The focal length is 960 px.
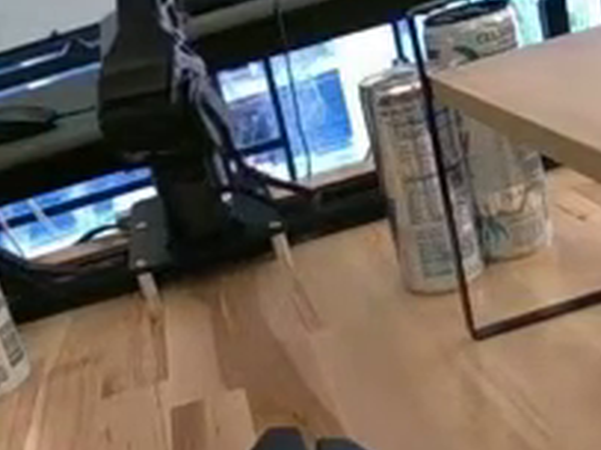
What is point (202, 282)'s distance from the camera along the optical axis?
735mm

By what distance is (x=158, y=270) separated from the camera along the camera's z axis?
0.736 m

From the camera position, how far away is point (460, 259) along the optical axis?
1.866 feet

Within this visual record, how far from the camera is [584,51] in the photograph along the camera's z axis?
448 millimetres

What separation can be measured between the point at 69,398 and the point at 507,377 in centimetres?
27.3

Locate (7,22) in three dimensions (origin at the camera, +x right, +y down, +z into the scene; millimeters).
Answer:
(-1029, -706, 3365)

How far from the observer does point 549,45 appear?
48.2 cm

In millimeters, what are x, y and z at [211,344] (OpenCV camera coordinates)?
(-58, 78, 614)

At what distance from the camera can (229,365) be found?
0.579 meters

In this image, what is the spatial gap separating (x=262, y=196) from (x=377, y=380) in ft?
1.013

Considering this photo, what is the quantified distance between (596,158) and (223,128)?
470 millimetres

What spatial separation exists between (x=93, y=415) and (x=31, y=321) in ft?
0.679

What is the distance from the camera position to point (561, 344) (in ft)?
1.659

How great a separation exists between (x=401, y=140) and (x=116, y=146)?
248mm

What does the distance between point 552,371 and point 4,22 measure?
3202 millimetres

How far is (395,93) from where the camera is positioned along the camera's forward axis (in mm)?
576

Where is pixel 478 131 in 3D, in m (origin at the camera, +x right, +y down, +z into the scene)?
(0.106, -0.055, 0.597)

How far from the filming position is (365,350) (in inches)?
21.89
